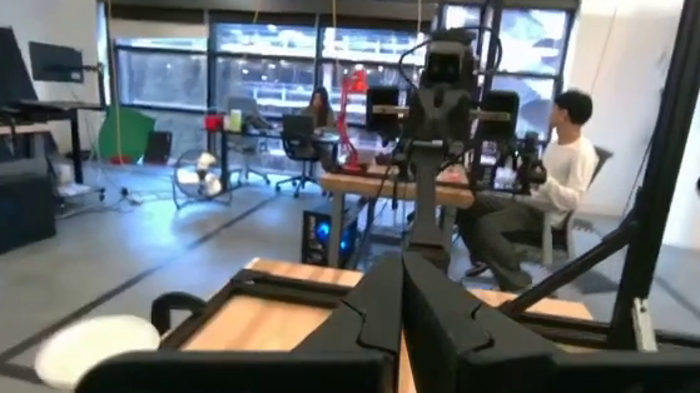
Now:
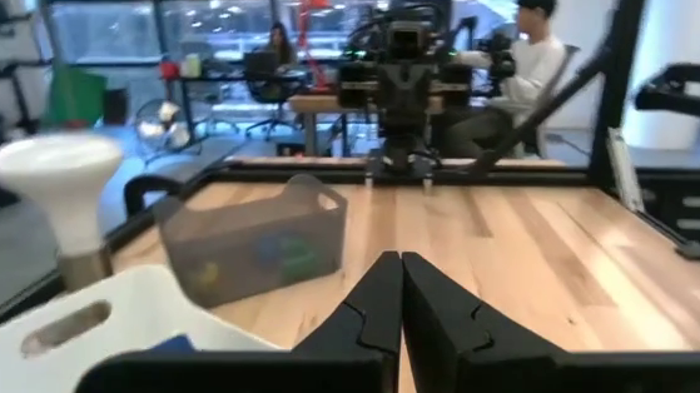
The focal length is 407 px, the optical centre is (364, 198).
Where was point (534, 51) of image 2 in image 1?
[564, 154]
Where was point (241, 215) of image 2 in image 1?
hidden
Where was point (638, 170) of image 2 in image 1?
[658, 335]
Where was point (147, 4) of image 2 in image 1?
[202, 58]
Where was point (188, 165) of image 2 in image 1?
[217, 215]
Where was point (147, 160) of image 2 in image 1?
[180, 204]
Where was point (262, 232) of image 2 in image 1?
out of view
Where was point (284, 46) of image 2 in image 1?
[323, 110]
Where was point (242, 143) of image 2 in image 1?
[271, 197]
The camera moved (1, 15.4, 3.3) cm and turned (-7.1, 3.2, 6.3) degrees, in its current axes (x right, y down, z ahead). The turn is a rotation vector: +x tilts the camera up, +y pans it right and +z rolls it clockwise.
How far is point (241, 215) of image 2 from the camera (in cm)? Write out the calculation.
In image 1: hidden, so can't triangulate
Estimated depth ≈ 51.7 cm
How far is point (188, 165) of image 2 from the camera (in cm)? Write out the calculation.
In image 1: (217, 215)
Lens distortion: small
Corrected for the turn = (217, 215) rotated by (7.1, -3.2, -6.3) degrees = (191, 182)
Parallax in y = 182 − 165 = 17 px
Pixels from centre = 182 − 198 = -16 px
Depth = (focal length × move down − pixels from centre × move ahead) / parallax = (407 × 15.4 − (-16) × 3.3) / 17 = (6267.8 − (-52.8)) / 17 = 6320.6 / 17 = 371.8 cm
